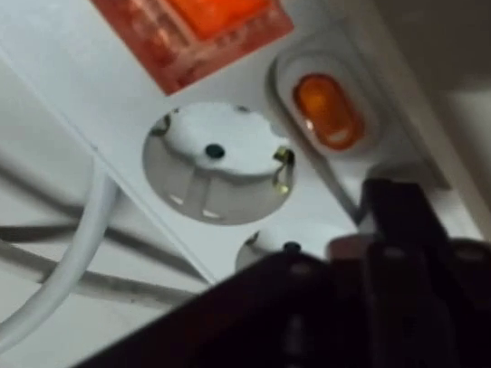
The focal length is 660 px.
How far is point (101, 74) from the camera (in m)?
0.160
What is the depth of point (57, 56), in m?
0.158
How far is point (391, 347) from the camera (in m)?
0.092
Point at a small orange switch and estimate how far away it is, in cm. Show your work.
Pixel: (326, 108)
Edges: (307, 125), (348, 97)
Apparent span = sqrt((348 - 307)**2 + (125 - 97)**2) = 50 px
Actual span ~ 1.2 cm
Depth = focal length * actual span / apparent span = 660 * 1.2 / 50 = 15.8 cm
